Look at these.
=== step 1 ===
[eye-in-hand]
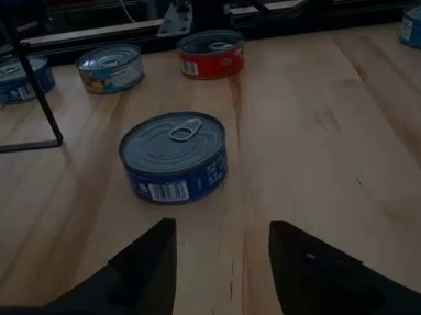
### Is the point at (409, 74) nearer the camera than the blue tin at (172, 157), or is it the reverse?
The blue tin at (172, 157) is nearer the lens.

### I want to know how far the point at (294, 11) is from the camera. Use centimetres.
The camera is 52.5 cm from the point at (294, 11).

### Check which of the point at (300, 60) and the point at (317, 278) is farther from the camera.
The point at (300, 60) is deeper.

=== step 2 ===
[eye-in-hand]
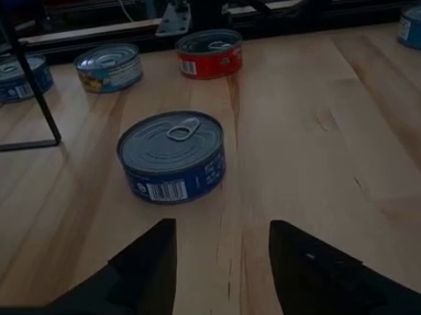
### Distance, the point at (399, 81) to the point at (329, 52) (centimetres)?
I'd say 10.9 cm.

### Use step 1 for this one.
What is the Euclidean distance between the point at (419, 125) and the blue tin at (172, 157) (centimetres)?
I get 21.2 cm.

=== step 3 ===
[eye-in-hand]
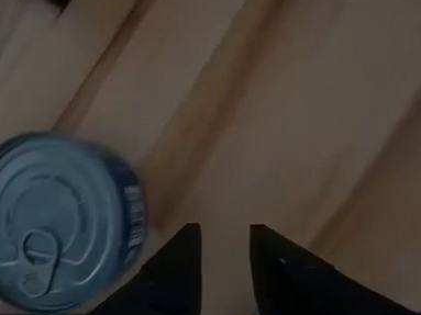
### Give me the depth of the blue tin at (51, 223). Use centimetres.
Estimated at 16.4 cm.

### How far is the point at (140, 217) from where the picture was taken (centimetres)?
Maybe 17.5 cm.

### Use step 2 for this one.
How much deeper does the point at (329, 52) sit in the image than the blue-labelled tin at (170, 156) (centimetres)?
Something like 19.5 cm.

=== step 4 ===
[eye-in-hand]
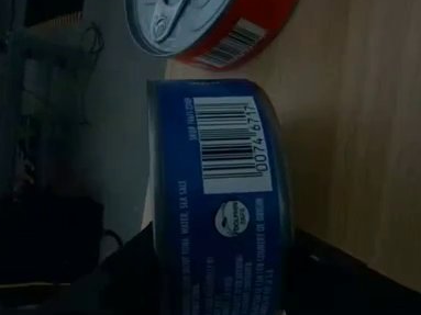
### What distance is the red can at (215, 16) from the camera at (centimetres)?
Estimated at 13.5 cm.

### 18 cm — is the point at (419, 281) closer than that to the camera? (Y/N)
Y

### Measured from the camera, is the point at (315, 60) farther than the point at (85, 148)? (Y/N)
N

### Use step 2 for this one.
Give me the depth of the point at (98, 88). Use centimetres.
The point at (98, 88) sits about 43.6 cm away.

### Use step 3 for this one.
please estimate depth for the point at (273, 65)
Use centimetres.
The camera is 18.6 cm from the point at (273, 65).

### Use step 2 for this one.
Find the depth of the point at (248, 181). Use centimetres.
It's 27.7 cm away.

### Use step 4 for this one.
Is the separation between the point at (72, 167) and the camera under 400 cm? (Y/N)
Y

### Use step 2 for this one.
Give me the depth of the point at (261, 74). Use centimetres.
About 43.2 cm from the camera.

